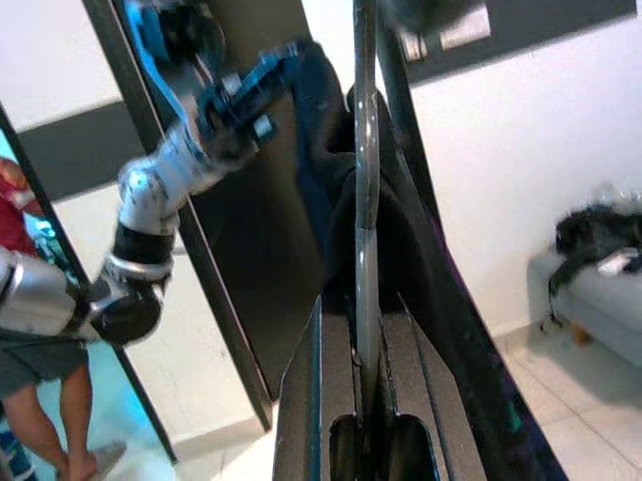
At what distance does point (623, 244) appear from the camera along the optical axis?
1.03 m

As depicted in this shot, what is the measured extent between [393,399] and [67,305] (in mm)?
393

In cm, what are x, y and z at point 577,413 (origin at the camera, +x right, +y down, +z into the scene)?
(65.5, 45.0, 102.2)

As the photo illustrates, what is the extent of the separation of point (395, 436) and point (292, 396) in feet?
0.06

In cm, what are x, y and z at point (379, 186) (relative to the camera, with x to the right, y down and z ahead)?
(1.3, -1.1, 8.7)

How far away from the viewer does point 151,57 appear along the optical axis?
31.5 centimetres

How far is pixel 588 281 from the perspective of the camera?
1.02 metres

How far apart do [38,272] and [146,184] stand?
12.0cm

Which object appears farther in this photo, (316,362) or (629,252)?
(629,252)

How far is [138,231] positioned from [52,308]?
0.326ft

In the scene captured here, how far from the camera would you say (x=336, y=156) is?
124 mm

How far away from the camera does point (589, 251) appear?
1044 millimetres

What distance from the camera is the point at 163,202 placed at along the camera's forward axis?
0.39m

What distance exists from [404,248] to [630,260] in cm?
117.1

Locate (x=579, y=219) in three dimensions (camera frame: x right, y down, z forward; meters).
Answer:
(0.701, -0.047, 1.085)

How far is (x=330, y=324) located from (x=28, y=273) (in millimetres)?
370

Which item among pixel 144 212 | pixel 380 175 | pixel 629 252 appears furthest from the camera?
pixel 629 252

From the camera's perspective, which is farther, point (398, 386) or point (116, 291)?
point (116, 291)

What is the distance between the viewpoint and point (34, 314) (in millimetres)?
349

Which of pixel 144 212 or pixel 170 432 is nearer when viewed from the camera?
pixel 144 212

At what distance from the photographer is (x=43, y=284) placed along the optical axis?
1.160ft

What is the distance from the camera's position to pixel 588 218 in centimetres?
107.4

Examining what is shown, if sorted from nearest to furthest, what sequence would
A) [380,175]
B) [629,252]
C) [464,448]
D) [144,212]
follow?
[464,448] → [380,175] → [144,212] → [629,252]
